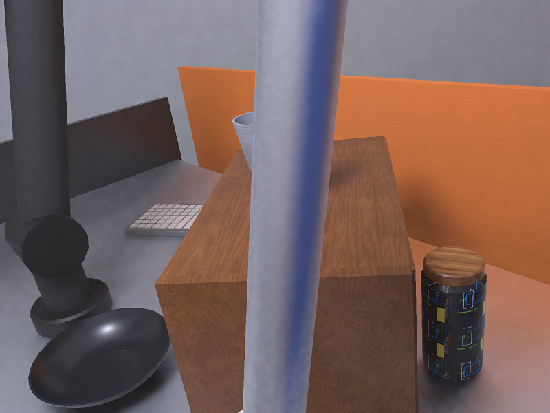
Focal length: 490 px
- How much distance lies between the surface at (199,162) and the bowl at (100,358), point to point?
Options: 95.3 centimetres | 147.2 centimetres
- 95.3 centimetres
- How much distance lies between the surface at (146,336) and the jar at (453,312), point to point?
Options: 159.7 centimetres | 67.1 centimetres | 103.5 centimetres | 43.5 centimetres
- 43.5 centimetres
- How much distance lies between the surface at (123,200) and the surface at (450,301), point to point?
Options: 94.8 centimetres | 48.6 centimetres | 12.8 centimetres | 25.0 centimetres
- 94.8 centimetres
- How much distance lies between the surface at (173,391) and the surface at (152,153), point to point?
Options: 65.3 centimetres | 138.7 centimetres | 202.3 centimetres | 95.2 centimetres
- 95.2 centimetres
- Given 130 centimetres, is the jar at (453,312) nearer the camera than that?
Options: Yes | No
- Yes
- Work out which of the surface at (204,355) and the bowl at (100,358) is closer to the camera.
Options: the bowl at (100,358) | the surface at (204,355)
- the surface at (204,355)
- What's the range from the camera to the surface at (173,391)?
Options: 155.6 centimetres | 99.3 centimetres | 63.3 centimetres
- 63.3 centimetres
